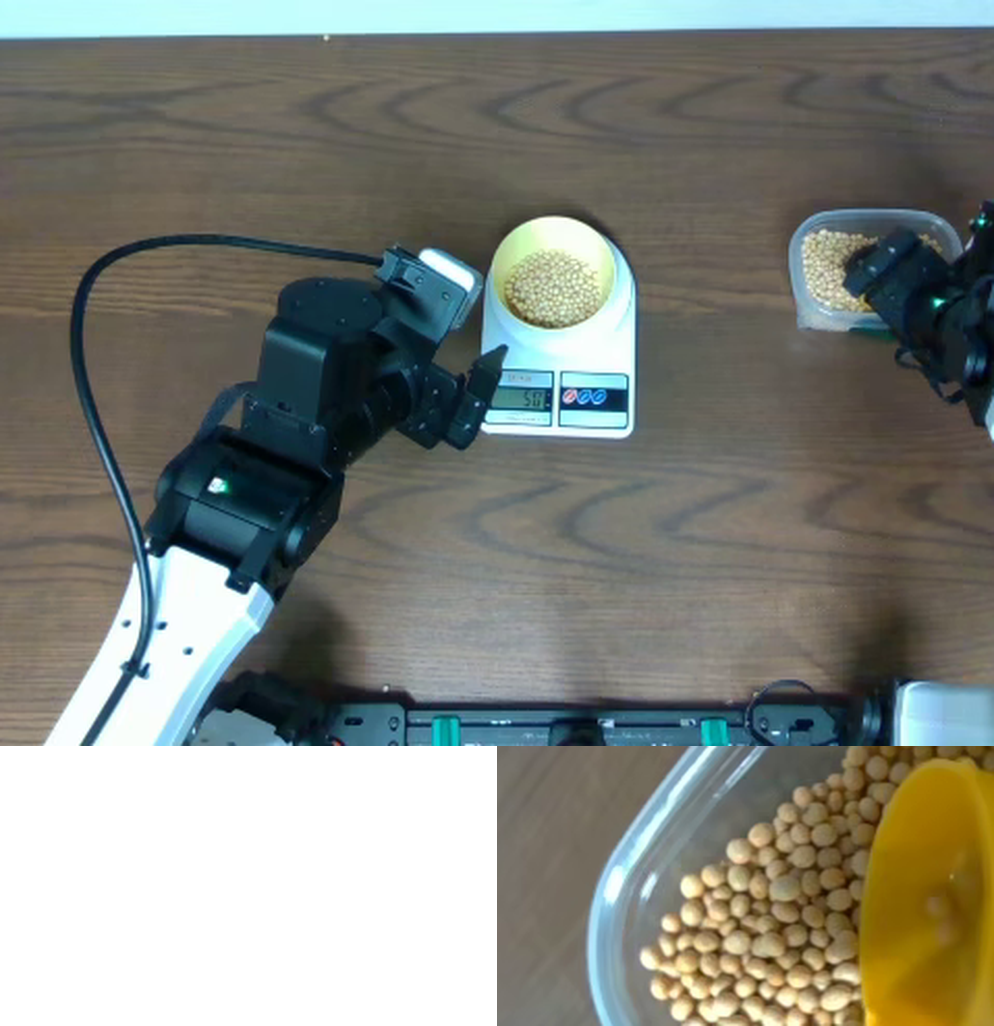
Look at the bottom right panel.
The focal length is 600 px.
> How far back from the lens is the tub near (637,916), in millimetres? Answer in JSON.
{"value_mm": 171}
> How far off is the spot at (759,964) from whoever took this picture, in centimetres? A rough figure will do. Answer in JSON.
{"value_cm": 16}
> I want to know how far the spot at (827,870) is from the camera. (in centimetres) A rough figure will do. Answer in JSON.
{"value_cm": 16}
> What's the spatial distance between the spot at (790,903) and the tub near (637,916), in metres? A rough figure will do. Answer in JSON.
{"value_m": 0.04}
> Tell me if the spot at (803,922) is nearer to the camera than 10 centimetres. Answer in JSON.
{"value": false}
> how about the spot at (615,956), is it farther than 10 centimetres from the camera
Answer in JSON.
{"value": true}
